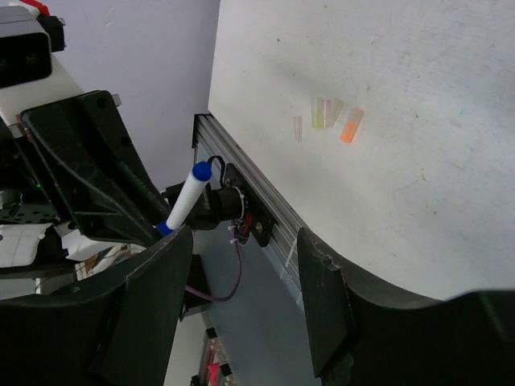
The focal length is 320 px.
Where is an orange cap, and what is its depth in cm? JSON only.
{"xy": [352, 125], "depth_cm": 35.9}
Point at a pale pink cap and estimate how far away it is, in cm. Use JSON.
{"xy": [298, 127], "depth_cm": 44.9}
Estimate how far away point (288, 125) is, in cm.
46.9
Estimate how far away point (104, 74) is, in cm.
66.4
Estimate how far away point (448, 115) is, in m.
0.262
